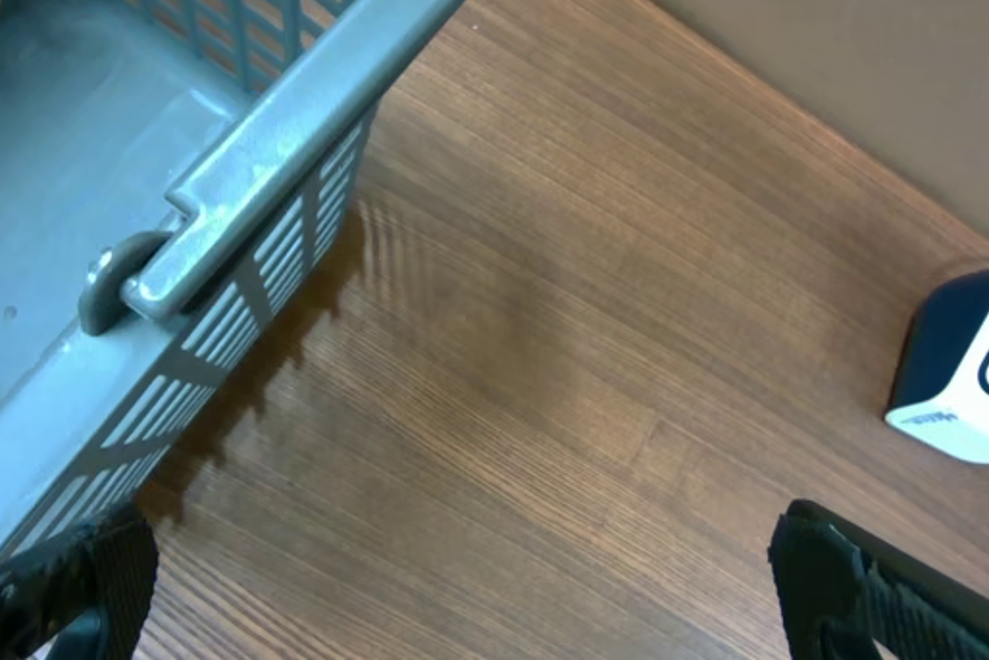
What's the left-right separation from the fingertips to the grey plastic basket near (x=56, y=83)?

9.4 in to the left.

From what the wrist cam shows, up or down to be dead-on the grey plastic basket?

Up.

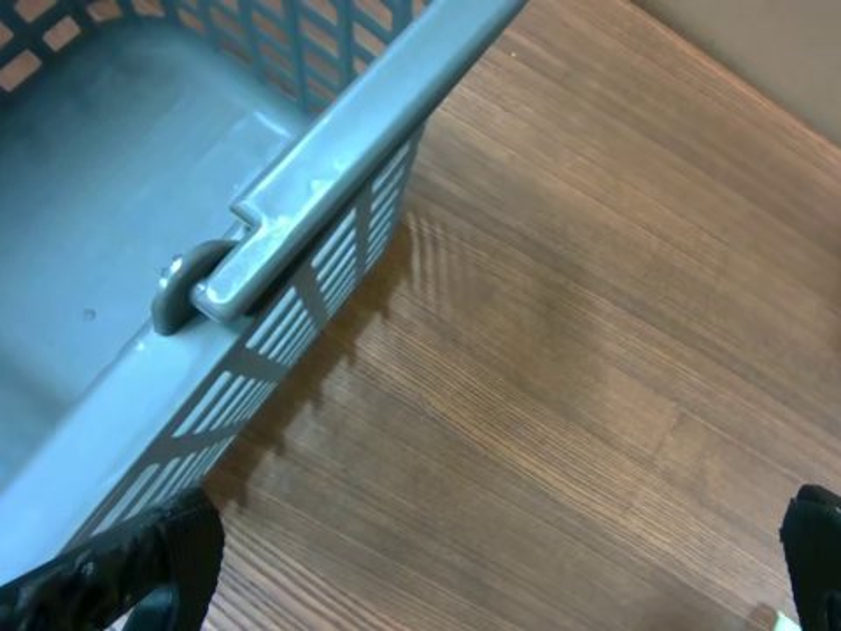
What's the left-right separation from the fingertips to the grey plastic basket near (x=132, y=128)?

9.4 in to the left.

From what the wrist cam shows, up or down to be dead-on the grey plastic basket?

Up.

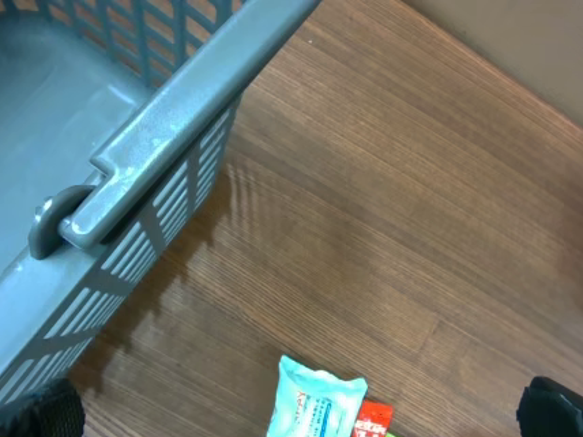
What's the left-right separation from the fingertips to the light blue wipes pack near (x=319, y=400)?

0.5 in to the right.

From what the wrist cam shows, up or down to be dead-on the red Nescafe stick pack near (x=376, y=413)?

Down.

